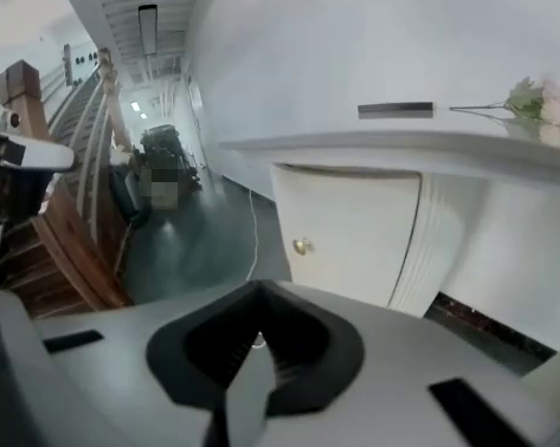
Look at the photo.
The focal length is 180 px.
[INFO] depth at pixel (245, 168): 175.6 cm
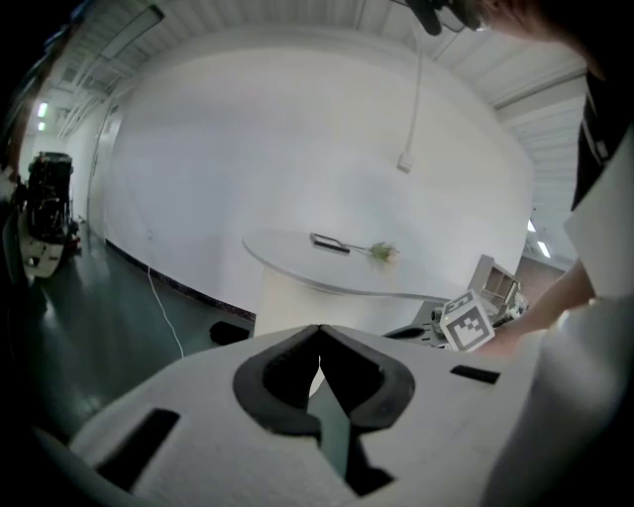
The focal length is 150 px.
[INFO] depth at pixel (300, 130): 72.6 cm
